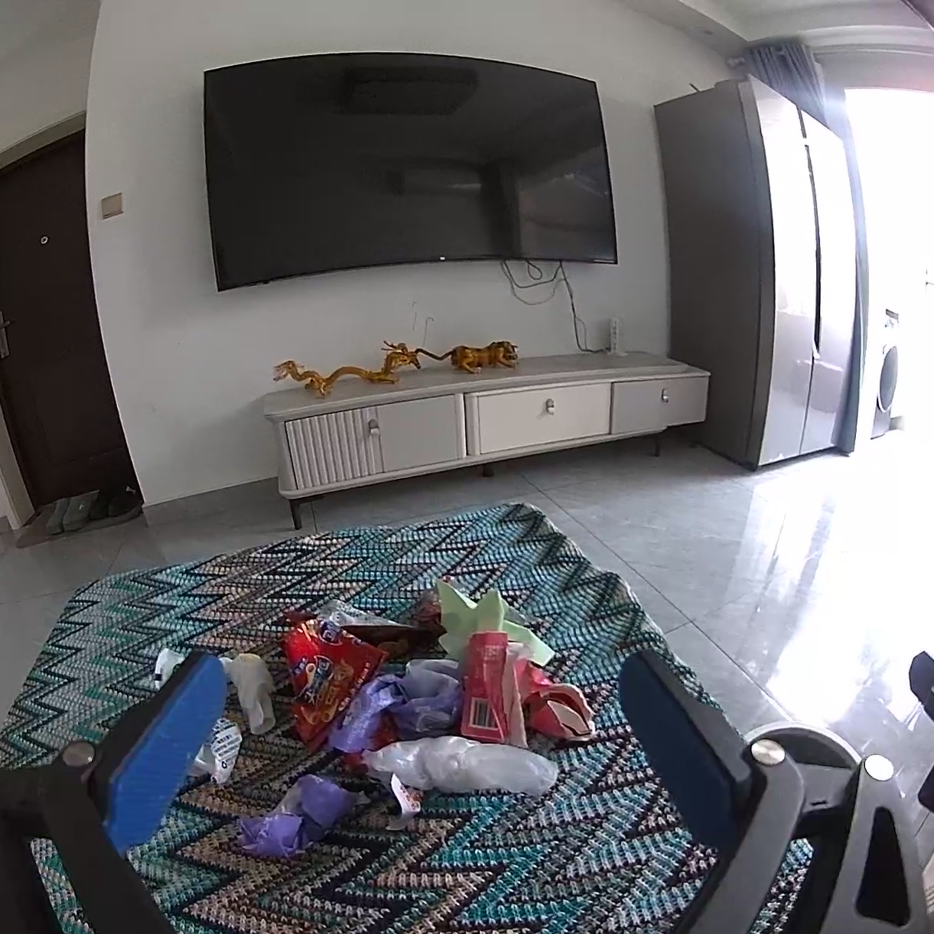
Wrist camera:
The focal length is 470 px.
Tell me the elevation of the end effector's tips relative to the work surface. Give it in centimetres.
approximately 17.2cm
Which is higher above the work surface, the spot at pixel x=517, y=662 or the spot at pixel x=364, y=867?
the spot at pixel x=517, y=662
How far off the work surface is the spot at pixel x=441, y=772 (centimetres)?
approximately 2.5cm
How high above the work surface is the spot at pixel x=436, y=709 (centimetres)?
approximately 2.8cm
